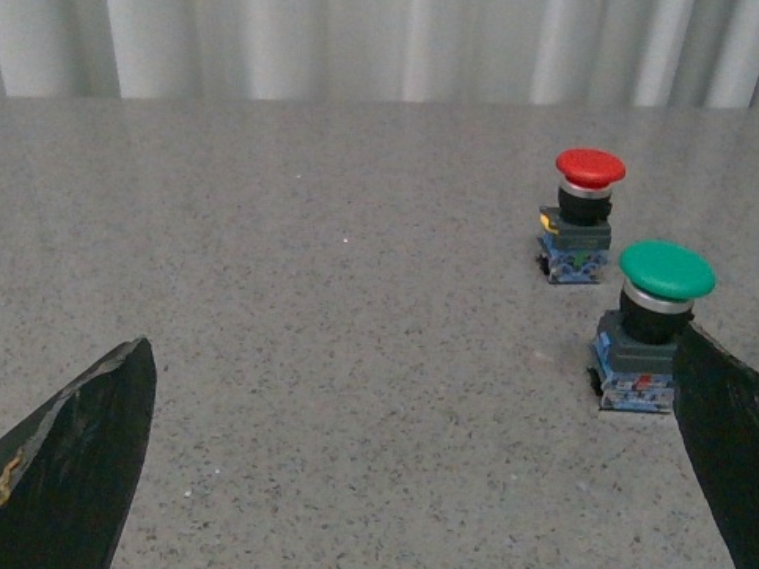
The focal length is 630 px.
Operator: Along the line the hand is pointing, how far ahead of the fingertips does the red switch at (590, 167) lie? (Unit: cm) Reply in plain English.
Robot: The remaining forward travel before the fingers are even with the red switch at (590, 167) is 24 cm.
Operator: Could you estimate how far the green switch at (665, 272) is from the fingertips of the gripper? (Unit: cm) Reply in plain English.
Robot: The separation between the fingertips and the green switch at (665, 272) measures 21 cm.
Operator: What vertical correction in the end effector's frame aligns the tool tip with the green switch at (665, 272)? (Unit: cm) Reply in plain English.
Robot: The up/down move of the end effector in its own frame that lines it up with the green switch at (665, 272) is 8 cm down.
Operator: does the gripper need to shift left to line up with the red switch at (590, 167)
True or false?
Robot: false
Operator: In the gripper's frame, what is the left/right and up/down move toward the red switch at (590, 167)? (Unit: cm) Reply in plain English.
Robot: Aligning the claw with the red switch at (590, 167) in the gripper's frame takes 13 cm right and 8 cm down.
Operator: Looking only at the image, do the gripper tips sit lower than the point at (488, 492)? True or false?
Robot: False.
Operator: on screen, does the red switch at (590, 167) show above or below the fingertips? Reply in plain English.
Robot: The red switch at (590, 167) appears above the fingertips in the frame.
